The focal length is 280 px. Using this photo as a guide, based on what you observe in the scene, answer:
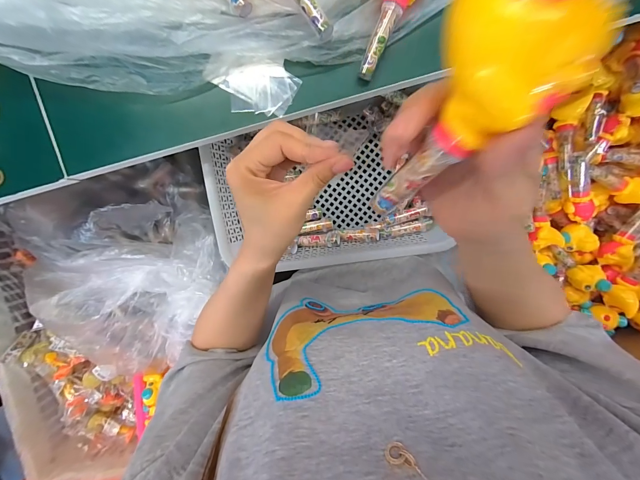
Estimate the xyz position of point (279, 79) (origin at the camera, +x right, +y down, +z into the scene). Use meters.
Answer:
(-0.048, -0.187, 0.329)

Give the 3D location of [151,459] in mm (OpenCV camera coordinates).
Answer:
(-137, 178, 229)

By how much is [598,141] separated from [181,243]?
2.696 ft

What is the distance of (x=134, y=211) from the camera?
584mm

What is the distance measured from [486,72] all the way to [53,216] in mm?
712

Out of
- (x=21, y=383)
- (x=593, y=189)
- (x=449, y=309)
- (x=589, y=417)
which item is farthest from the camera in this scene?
(x=21, y=383)

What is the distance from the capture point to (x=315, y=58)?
0.313 meters

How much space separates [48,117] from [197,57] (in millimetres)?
207

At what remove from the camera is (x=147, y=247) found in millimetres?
608

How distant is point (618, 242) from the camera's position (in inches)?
21.49

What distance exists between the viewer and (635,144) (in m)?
0.563

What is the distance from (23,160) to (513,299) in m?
0.604

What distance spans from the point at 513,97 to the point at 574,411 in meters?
0.215

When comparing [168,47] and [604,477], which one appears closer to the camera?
[604,477]

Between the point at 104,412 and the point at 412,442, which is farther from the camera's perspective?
the point at 104,412

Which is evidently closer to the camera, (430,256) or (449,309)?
(449,309)

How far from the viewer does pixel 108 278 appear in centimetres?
56.7

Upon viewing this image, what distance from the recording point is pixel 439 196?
0.207m

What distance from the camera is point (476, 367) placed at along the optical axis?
0.203 metres

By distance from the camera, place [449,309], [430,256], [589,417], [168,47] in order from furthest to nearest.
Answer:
1. [430,256]
2. [168,47]
3. [449,309]
4. [589,417]

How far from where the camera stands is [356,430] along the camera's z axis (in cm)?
18.8

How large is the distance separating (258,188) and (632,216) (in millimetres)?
725

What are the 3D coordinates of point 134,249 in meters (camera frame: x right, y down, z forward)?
(-0.386, 0.019, 0.588)
